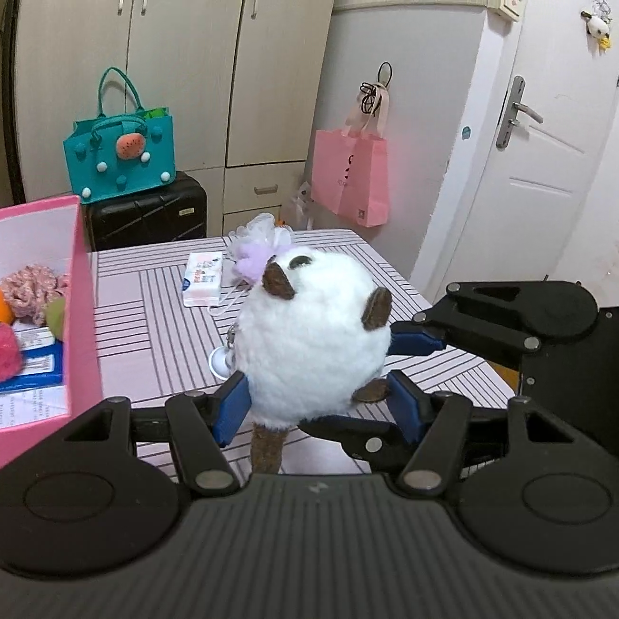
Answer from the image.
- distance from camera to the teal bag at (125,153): 0.747 m.
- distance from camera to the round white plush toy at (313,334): 0.138 m.
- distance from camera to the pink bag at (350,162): 1.039 m.
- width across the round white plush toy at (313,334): 0.066 m.
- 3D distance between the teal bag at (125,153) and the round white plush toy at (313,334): 0.854 m.
